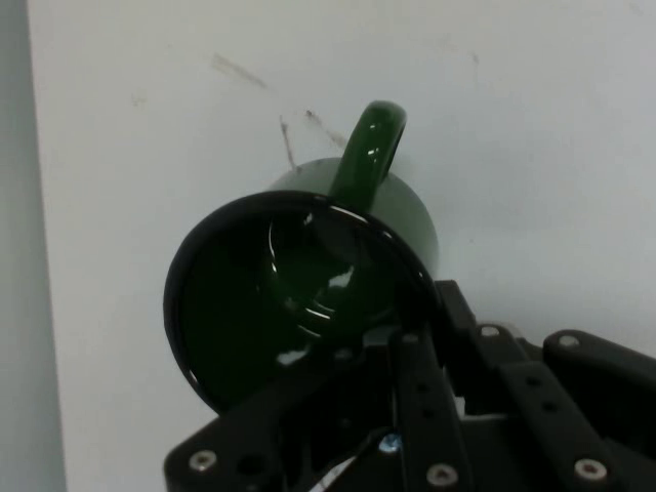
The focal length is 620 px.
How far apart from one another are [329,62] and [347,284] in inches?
4.35

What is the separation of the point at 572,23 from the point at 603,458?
20.4cm

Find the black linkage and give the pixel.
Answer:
(482, 420)

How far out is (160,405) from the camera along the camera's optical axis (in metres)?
0.332

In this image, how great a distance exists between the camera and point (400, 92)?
0.273 meters

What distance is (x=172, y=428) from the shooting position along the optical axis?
1.078 feet

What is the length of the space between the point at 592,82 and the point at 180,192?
197mm

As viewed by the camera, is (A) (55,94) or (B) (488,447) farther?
(A) (55,94)

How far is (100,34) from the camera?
13.15 inches

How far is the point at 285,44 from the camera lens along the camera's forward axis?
0.960ft

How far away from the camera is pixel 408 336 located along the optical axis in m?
0.149

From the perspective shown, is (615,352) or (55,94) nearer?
(615,352)

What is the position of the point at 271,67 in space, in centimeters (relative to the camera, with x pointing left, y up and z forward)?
(2.7, 8.5, 29.5)

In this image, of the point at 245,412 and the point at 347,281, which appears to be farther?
the point at 347,281

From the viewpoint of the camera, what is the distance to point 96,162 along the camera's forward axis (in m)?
0.336

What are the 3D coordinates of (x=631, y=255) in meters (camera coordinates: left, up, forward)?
(-0.117, -0.004, 0.243)

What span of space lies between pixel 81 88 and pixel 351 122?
157 millimetres

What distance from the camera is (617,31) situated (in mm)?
243
